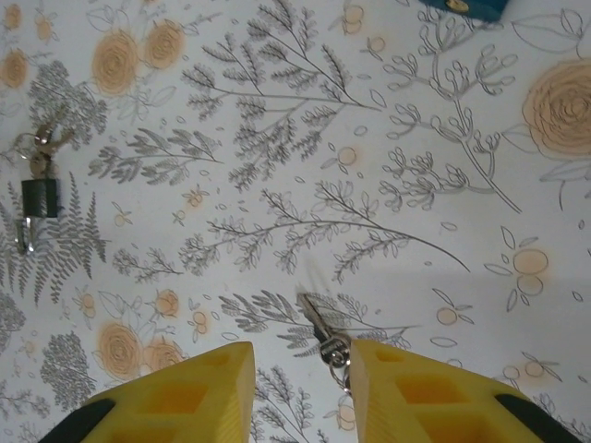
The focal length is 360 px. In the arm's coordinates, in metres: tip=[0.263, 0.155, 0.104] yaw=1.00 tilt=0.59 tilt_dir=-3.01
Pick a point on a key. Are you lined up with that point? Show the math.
Key: pixel (320, 329)
Where the gripper would land: (374, 292)
Gap right in the image: about -0.028 m
Gap up in the image: about -0.021 m
Image right, in the arm's axes = (cos(yaw), sin(yaw)) = (cos(1.00), sin(1.00)) = (0.540, 0.841)
Image up, in the arm's axes = (-sin(yaw), cos(yaw)) = (-0.841, 0.540)
Move = gap right * image right + gap up * image up = -0.028 * (0.540, 0.841) + (-0.021) * (-0.841, 0.540) = (0.003, -0.035) m
Target = tip + move = (0.263, 0.155) + (0.003, -0.035) = (0.266, 0.120) m
Length of the move = sqrt(0.003^2 + (-0.035)^2) = 0.035 m
Lined up (within 0.02 m)? 0.035 >= 0.02, so no
